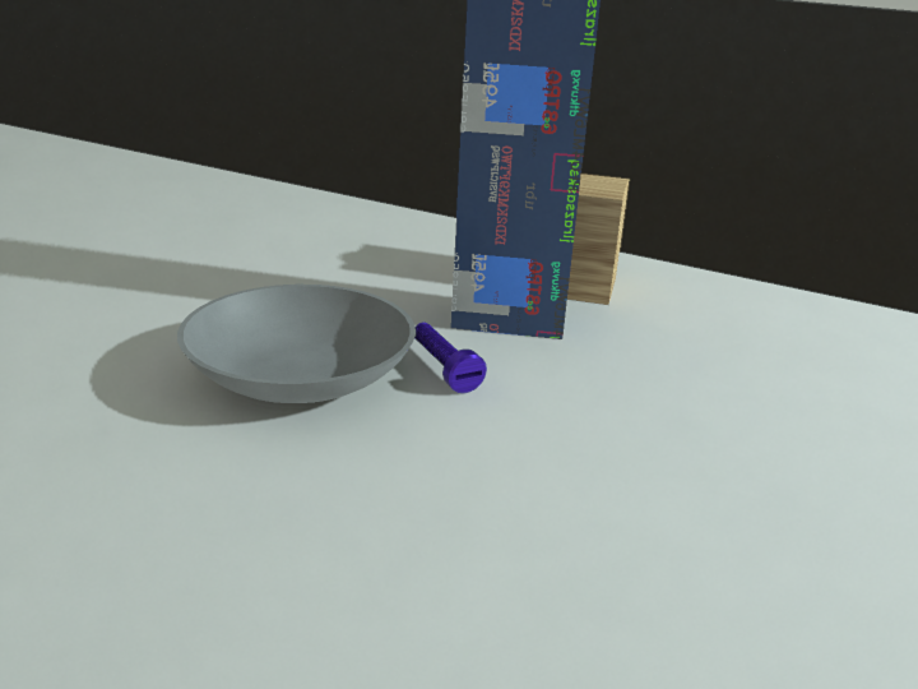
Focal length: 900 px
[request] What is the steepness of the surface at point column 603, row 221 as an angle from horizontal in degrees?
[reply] around 90 degrees
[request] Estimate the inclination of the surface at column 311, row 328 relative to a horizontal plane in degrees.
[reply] around 34 degrees
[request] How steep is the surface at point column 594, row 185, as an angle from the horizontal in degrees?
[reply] around 0 degrees
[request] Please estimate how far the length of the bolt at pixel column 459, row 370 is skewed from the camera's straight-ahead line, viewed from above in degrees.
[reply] around 29 degrees
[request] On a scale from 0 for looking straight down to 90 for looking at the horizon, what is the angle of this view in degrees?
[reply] around 64 degrees
